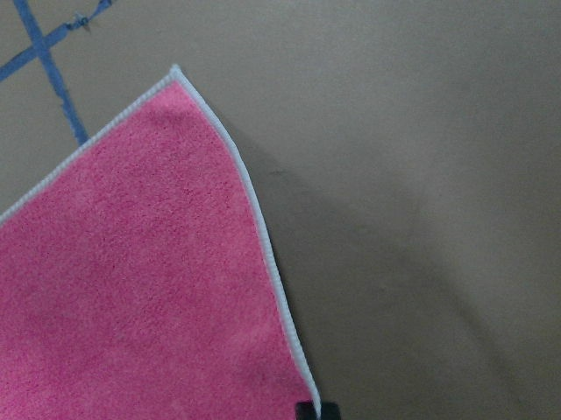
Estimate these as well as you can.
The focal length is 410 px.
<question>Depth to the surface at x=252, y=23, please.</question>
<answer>0.265 meters</answer>
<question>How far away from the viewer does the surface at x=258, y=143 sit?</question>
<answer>0.258 meters</answer>
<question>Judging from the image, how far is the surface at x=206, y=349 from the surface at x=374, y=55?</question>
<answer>0.205 meters</answer>
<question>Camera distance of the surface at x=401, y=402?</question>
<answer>0.232 meters</answer>
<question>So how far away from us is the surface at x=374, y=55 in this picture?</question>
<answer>0.248 meters</answer>
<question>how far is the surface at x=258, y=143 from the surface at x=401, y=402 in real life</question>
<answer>0.177 meters</answer>
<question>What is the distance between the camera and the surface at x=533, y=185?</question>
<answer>0.227 meters</answer>
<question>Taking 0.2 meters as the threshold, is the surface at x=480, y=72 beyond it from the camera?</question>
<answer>yes</answer>
